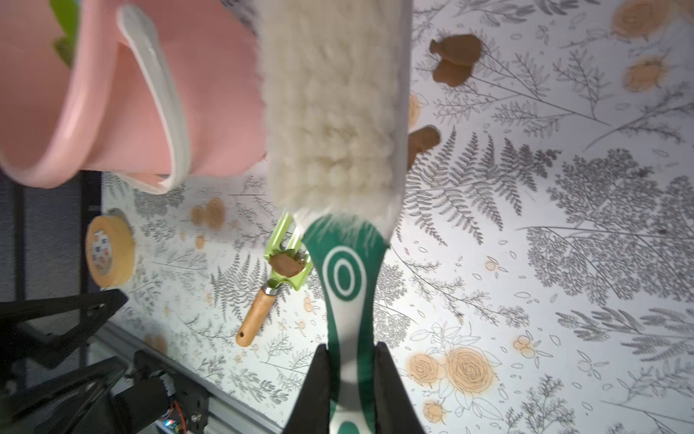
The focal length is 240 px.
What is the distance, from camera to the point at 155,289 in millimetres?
430

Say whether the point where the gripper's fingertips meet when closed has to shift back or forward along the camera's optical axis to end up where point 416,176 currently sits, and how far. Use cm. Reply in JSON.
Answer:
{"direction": "forward", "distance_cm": 14.2}

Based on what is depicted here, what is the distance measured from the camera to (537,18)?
19.4cm

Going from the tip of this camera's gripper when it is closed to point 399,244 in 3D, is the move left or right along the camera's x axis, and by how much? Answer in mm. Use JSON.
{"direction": "right", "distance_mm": 49}

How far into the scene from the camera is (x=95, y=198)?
1.747 feet

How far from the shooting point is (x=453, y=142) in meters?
0.222

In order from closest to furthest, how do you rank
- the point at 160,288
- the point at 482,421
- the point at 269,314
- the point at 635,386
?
the point at 635,386, the point at 482,421, the point at 269,314, the point at 160,288

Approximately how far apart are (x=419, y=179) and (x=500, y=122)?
3.08 inches

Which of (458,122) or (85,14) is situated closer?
(85,14)

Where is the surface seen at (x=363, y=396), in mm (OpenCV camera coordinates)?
(4, 47, 69)

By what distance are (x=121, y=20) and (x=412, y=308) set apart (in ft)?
0.942

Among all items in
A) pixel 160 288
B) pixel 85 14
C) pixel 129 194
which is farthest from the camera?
pixel 129 194

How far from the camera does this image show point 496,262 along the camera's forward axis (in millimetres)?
211

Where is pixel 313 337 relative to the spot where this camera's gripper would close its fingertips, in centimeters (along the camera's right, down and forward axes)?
(-4.5, 8.3, 19.8)

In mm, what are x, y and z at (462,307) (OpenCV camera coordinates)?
(103, 76, 224)

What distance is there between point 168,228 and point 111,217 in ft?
0.489

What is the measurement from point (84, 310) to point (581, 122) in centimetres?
42.6

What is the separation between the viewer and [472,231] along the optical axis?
0.218 meters

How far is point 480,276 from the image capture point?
0.217m

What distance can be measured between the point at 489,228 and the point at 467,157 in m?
0.061

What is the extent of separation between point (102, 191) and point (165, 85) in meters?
0.516

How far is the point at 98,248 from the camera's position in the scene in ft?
1.533

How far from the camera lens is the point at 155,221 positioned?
1.384 feet

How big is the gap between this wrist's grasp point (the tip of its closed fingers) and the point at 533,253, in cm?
18.4

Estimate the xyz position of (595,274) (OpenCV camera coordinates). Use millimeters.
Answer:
(186, 39, 185)

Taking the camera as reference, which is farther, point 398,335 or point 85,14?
point 398,335

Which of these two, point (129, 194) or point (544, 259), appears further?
point (129, 194)
